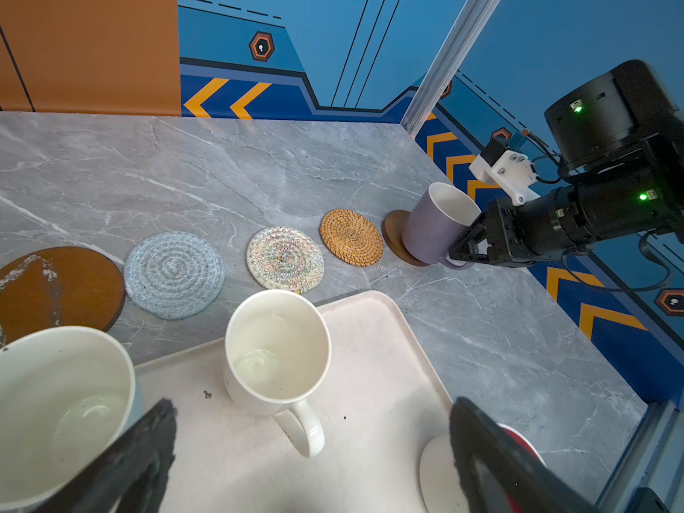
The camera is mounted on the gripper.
How far is the lavender mug at (433, 225) from the surface at (325, 297)? Give it in centimeters.
distance from the lavender mug at (433, 225) to the surface at (325, 297) is roughly 18.1 centimetres

Give me the depth of the lavender mug at (433, 225). Give it in centimeters.
The z-distance from the camera to the lavender mug at (433, 225) is 42.1 centimetres.

does the surface at (145, 433) exceed 5 centimetres in distance from the camera
Yep.

How far does the camera sit from the surface at (19, 324)? Give it in centimeters.
Looking through the camera, the surface at (19, 324) is about 22.5 centimetres away.

Tell me: the surface at (240, 468) or the surface at (13, 149), which is nearer the camera?
Of the two, the surface at (240, 468) and the surface at (13, 149), the one nearest the camera is the surface at (240, 468).

So is the surface at (303, 408) further from the camera than 40 centimetres, would you say?
Nope.

